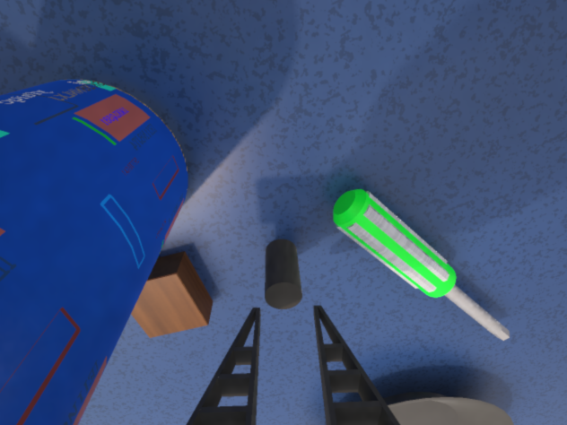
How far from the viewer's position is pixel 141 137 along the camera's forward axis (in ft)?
0.31

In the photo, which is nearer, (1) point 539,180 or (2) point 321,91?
(2) point 321,91

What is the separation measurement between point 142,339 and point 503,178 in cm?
20.6

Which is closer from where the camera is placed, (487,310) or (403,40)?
(403,40)

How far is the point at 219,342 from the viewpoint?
0.611 ft

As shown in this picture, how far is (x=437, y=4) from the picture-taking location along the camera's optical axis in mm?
102

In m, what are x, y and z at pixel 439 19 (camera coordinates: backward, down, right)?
(-0.104, -0.065, 0.052)

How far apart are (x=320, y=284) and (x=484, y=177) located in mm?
92

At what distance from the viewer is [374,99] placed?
0.12 meters

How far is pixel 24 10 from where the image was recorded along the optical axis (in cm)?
9.9

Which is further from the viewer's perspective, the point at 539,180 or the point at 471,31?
the point at 539,180

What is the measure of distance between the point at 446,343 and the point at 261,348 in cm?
11.6

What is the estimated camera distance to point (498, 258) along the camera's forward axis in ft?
0.53

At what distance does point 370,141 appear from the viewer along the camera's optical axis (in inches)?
4.93

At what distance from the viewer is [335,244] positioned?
152 millimetres

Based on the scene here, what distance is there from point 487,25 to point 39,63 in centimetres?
15.3

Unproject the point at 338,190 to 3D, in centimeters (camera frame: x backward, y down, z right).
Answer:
(-13.6, -1.0, 2.4)
